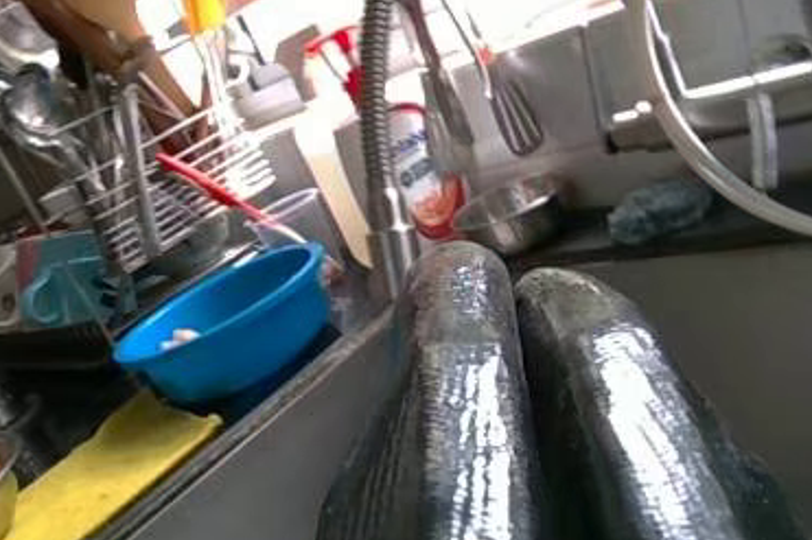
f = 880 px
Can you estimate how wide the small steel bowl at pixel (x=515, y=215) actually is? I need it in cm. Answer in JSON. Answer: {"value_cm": 7.2}
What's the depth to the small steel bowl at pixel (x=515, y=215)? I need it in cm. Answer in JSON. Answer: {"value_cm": 59.1}
